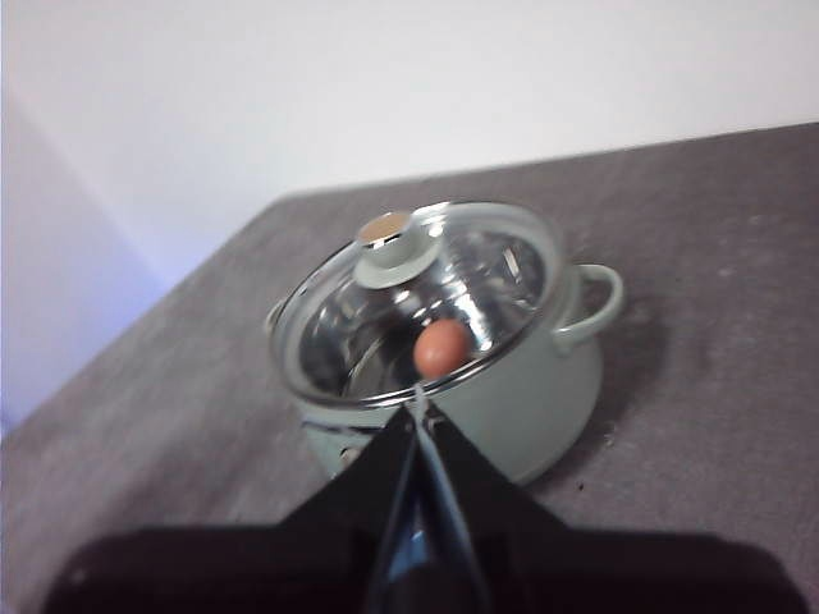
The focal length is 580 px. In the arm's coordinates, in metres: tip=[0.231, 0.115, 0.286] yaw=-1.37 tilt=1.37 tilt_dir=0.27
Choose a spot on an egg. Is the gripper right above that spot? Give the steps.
Egg: at (444, 347)
Going straight down, the gripper lands: below the image
Gap right in the image ~ -0.037 m
Gap up in the image ~ 0.268 m
Image right, in the arm's axes = (cos(yaw), sin(yaw)) = (cos(-1.37), sin(-1.37)) = (0.199, -0.980)
Image up, in the arm's axes = (-sin(yaw), cos(yaw)) = (0.980, 0.199)
Move = gap right * image right + gap up * image up = -0.037 * (0.199, -0.980) + 0.268 * (0.980, 0.199) = (0.255, 0.090) m
Goal = tip + move = (0.231, 0.115) + (0.255, 0.090) = (0.486, 0.205) m
Length of the move = sqrt(0.255**2 + 0.090**2) = 0.270 m
Lined up (within 0.02 m)? 0.270 >= 0.02, so no
